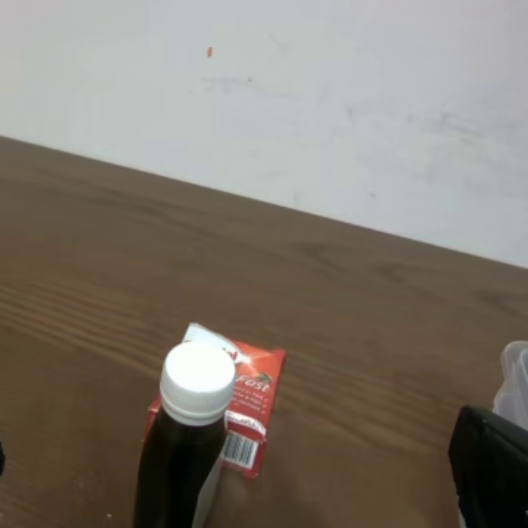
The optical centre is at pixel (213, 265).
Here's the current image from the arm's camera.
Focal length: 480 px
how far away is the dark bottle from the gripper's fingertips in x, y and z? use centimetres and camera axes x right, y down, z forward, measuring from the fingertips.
(-1.4, 4.7, 10.1)
